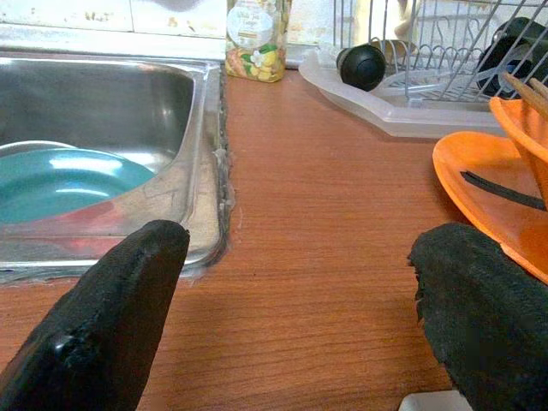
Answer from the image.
Query: The point at (278, 265) to the point at (63, 92), how far?
(1) 76.3 centimetres
(2) 27.9 centimetres
(3) 46.2 centimetres
Result: (3) 46.2 centimetres
Query: Tell me the distance from the camera to the point at (278, 265).
(1) 16.4 centimetres
(2) 10.4 centimetres
Result: (1) 16.4 centimetres
Query: Seen from the camera, which is farther off, the point at (470, 275) or the point at (63, 92)?
(1) the point at (470, 275)
(2) the point at (63, 92)
Result: (2) the point at (63, 92)
Query: How far away from the viewer does the point at (410, 98) sit?
(1) 51.2 centimetres
(2) 74.1 centimetres
(3) 35.3 centimetres
(4) 24.4 centimetres
Result: (3) 35.3 centimetres
